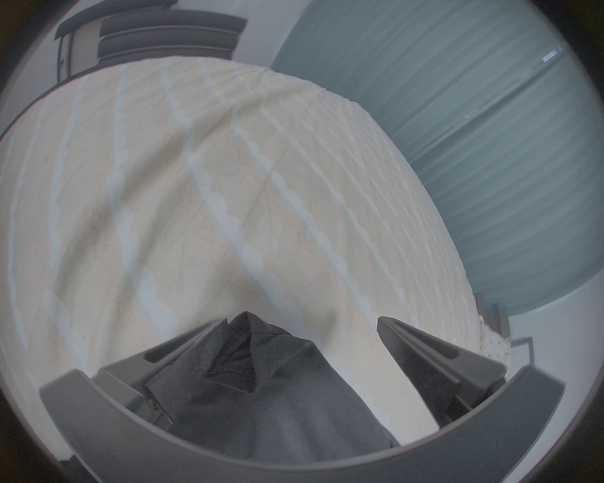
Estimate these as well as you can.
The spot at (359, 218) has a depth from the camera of 0.230 m.
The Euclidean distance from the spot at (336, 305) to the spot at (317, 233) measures 0.076 m.
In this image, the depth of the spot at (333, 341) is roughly 0.136 m.
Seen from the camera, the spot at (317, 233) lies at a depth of 0.174 m.
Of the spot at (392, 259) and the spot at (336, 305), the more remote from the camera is the spot at (392, 259).
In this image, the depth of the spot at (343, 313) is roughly 0.153 m.
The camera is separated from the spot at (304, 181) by 0.196 m.
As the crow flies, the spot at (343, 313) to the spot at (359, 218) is 0.138 m.
